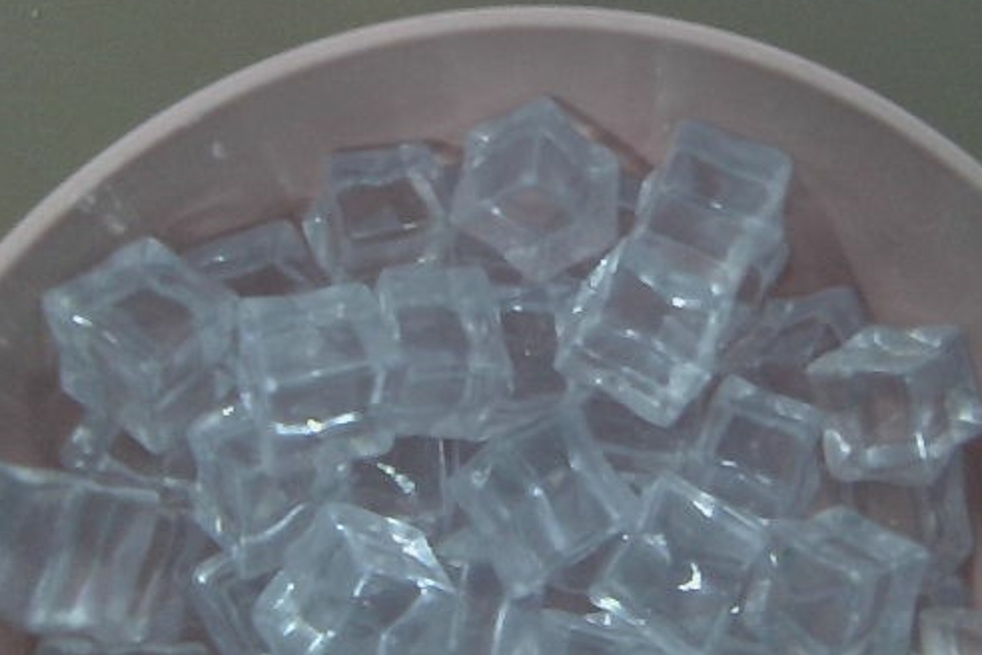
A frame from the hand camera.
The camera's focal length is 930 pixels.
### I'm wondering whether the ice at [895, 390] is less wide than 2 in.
yes

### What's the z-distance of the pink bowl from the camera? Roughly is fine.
Somewhere near 7 in.

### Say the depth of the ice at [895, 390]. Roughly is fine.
Roughly 7 in from the viewpoint.

